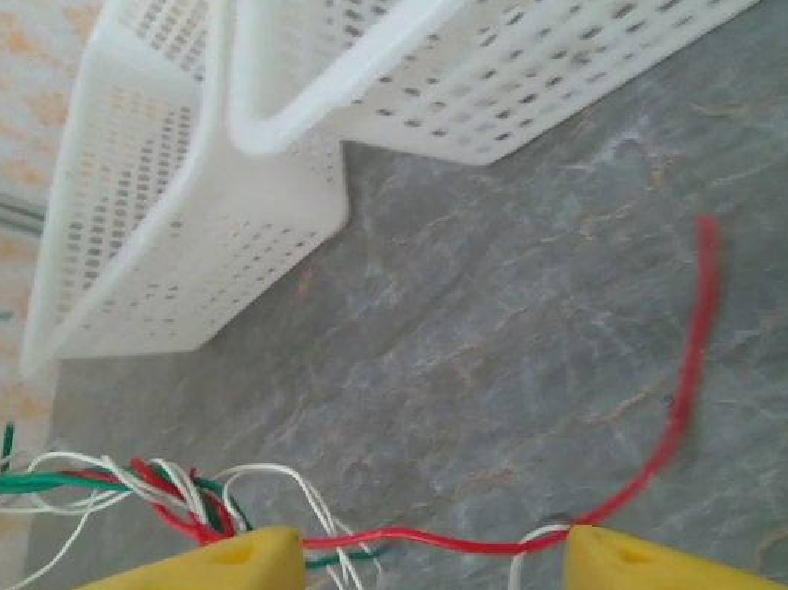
Operator: Would the gripper have to move left or right to meet the white basket located at x=170, y=230?
Robot: In this image, the white basket located at x=170, y=230 sits on the gripper's left.
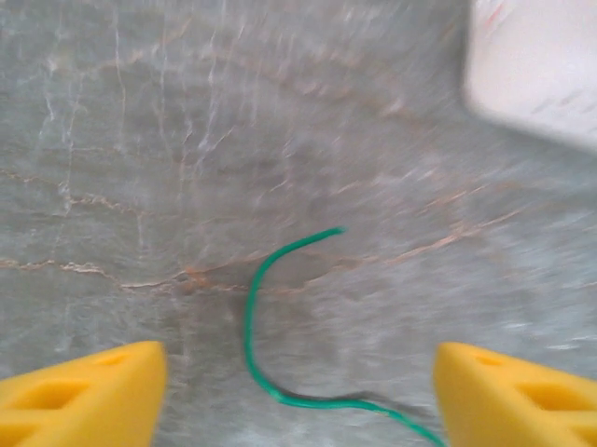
Operator: Would the gripper have to move left or right to meet the white basket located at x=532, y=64?
Robot: In this image, the white basket sits on the gripper's right.
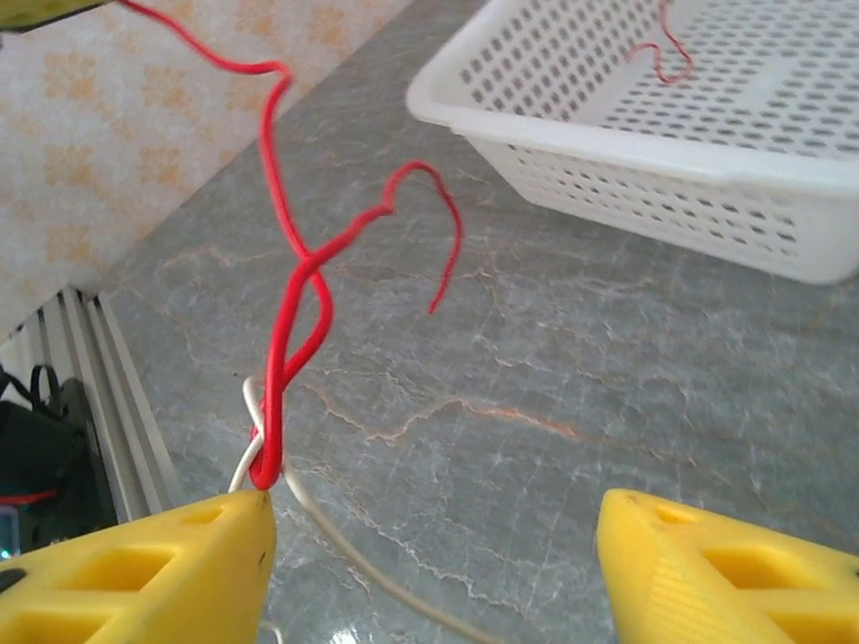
Operator: Would the gripper have to move left or right to meet the white basket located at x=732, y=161?
Robot: In this image, the white basket sits on the gripper's right.
